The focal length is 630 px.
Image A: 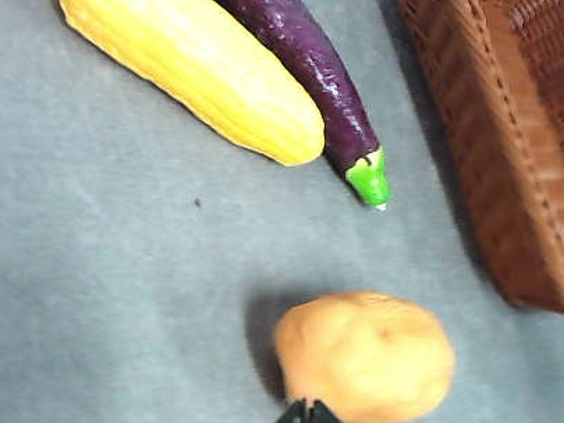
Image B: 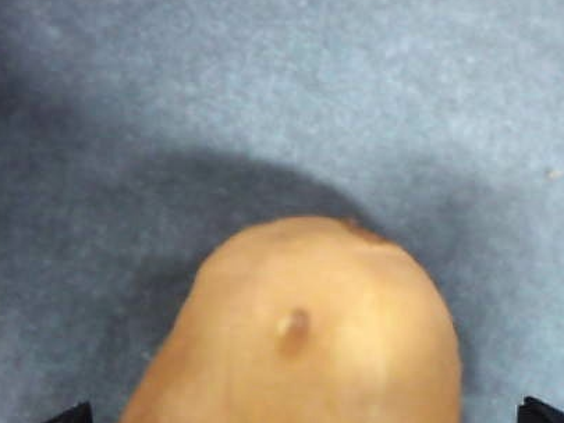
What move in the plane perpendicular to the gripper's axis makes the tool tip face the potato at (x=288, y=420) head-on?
Left: 0.3 cm, up: 2.0 cm.
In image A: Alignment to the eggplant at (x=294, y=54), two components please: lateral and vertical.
Left: 0.6 cm, up: 7.3 cm.
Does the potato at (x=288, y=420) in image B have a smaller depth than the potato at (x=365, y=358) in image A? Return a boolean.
True
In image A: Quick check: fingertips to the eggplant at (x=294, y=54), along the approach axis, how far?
~21.6 cm.
